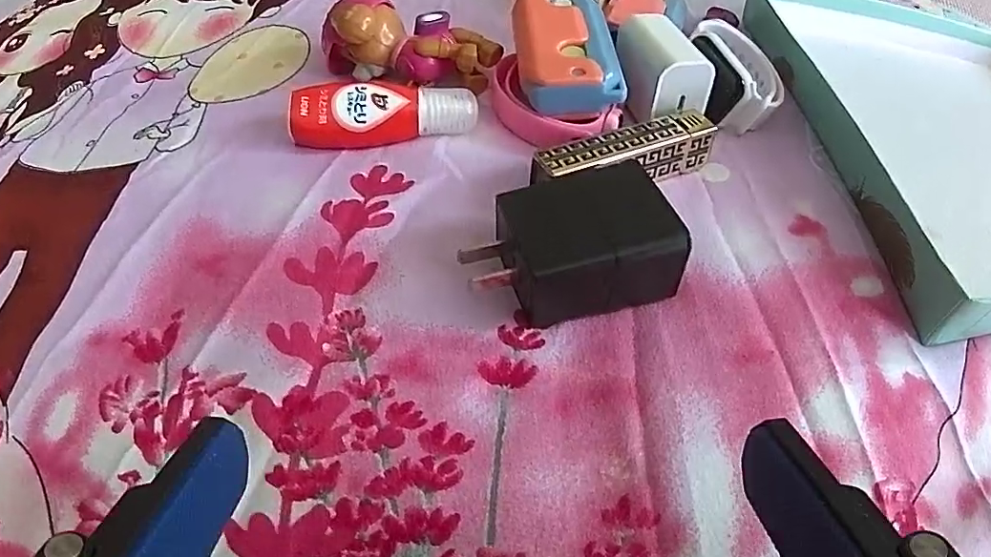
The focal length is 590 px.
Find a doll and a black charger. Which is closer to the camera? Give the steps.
Doll: pixel (368, 40), depth ≈ 23.5 cm
Black charger: pixel (586, 242), depth ≈ 16.8 cm
Compare the depths: 16.8 < 23.5
Closer: black charger
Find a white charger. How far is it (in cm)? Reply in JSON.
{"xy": [665, 71], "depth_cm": 21.6}
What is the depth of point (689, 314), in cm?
18.1
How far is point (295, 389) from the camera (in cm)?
15.6
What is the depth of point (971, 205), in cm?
22.2
